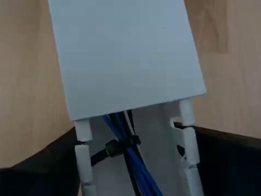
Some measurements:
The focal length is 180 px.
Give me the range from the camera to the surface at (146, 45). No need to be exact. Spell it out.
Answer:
Eight centimetres
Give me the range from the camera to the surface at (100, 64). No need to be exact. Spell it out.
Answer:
Seven centimetres
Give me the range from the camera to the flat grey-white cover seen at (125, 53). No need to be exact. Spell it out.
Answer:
Seven centimetres
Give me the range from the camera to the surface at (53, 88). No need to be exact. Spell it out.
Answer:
Ten centimetres
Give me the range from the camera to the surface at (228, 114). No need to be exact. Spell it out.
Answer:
Eleven centimetres
